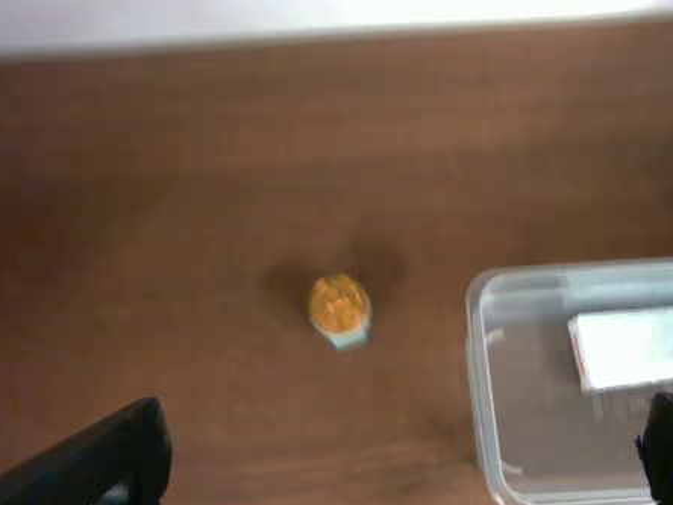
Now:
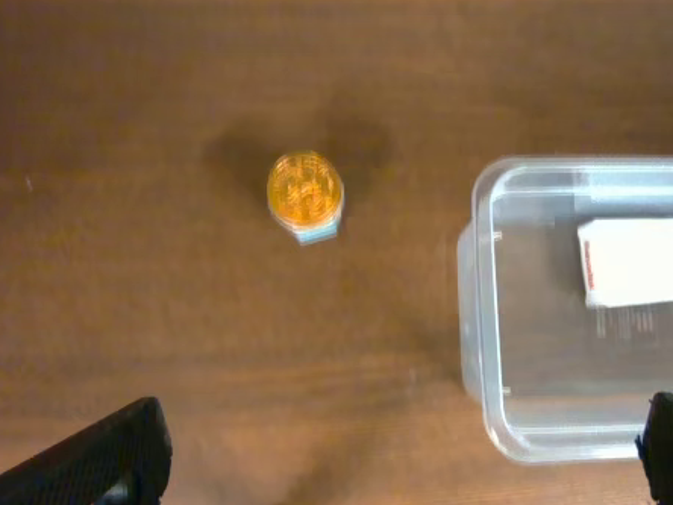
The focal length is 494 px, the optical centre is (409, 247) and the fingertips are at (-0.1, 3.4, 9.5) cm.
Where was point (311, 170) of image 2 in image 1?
[343, 288]
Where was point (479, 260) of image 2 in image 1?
[475, 353]
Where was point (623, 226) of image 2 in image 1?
[604, 319]
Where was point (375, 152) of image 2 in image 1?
[394, 271]
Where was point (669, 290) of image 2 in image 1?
[650, 371]
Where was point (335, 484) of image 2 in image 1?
out of view
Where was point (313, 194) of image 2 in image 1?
[345, 308]
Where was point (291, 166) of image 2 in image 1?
[327, 285]
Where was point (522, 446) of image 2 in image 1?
out of view
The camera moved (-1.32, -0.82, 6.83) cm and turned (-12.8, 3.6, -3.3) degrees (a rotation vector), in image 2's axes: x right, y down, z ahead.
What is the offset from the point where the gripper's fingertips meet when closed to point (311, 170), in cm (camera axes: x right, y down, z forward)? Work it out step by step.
Same point in image 1: (343, 288)
Lens distortion: small
Without the rotation = (343, 288) rotated by (12.8, -3.6, 3.3) degrees = (311, 172)
Parallax in y = 172 - 170 = 2 px, too small to triangulate
Depth by eye ≈ 26.3 cm
Right of the camera = (x - centre x) * depth / focal length = (311 - 409) * 26.3 / 494 = -5.2 cm
Down from the camera = (y - centre y) * depth / focal length = (170 - 247) * 26.3 / 494 = -4.1 cm
From the fingertips = (right, down, depth) - fingertips = (-5.2, -4.1, 26.3) - (-0.1, 3.4, 9.5) = (-5.1, -7.5, 16.8) cm
Between the fingers? no
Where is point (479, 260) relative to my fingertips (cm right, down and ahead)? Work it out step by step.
Same point in image 1: (475, 353)
Lens distortion: small
Without the rotation = (475, 353) rotated by (12.8, -3.6, 3.3) degrees = (439, 243)
Parallax in x = 439 - 479 = -40 px
Pixels from centre = 439 - 409 = 30 px
Depth = (focal length * move right - pixels from centre * move ahead) / parallax = (494 * (-1.32) - 30 * 6.83) / (-40) = (-652.08 - 204.9) / (-40) = -856.98 / (-40) = 21.4 cm
Right of the camera = (x - centre x) * depth / focal length = (479 - 409) * 21.4 / 494 = 3.0 cm
Down from the camera = (y - centre y) * depth / focal length = (260 - 247) * 21.4 / 494 = 0.6 cm
From the fingertips = (right, down, depth) - fingertips = (3.0, 0.6, 21.4) - (-0.1, 3.4, 9.5) = (3.1, -2.8, 11.9) cm
Between the fingers? no
